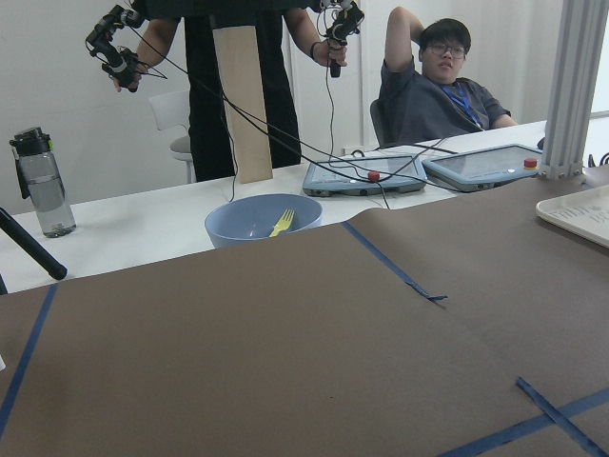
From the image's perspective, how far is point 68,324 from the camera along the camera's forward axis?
48.0 centimetres

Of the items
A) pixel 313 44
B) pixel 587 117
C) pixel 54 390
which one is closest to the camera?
pixel 54 390

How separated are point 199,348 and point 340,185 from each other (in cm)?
68.7

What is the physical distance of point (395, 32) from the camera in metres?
1.613

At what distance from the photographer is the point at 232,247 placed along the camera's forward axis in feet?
2.029

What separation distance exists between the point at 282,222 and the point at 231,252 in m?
0.212

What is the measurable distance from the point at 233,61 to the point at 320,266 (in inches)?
29.11

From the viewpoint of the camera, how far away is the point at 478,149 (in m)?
1.311

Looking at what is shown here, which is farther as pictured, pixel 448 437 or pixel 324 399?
pixel 324 399

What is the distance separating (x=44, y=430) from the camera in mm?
347

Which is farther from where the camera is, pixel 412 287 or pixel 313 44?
pixel 313 44

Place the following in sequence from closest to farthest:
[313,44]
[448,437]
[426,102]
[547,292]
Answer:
[448,437], [547,292], [313,44], [426,102]

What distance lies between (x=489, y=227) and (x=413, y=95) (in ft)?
3.859

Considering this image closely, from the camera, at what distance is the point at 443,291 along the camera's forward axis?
47.5 cm

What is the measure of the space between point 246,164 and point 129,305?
2.421 feet

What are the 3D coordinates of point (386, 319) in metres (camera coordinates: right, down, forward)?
(0.081, 0.088, 0.441)

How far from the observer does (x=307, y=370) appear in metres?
0.384

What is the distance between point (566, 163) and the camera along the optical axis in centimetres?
72.2

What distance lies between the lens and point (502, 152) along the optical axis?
1.152 metres

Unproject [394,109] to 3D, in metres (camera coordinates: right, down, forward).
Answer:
(0.340, -0.461, 1.685)

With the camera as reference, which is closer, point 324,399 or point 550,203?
point 324,399

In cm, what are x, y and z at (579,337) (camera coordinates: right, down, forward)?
(24.4, 9.5, 39.2)

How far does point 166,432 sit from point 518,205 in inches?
22.37
